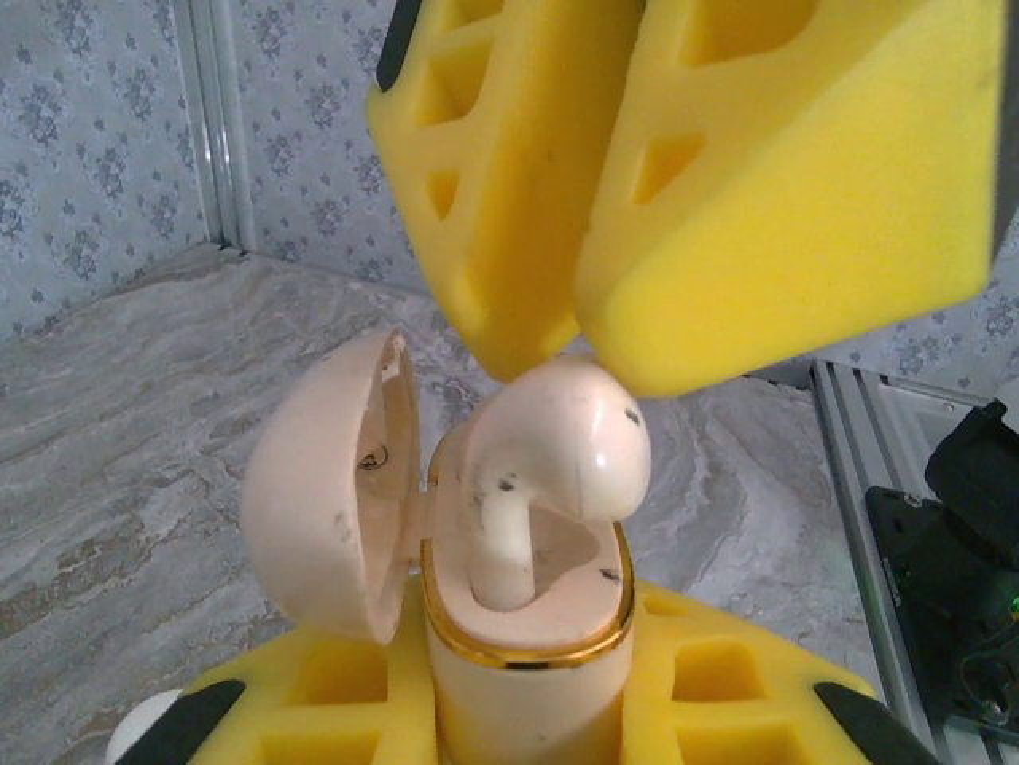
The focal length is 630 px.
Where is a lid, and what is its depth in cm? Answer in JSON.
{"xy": [330, 482], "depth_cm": 5.5}
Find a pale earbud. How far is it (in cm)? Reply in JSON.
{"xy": [561, 442], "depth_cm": 5.3}
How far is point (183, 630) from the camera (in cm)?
34.6
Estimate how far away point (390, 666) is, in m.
0.063
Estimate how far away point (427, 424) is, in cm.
51.9
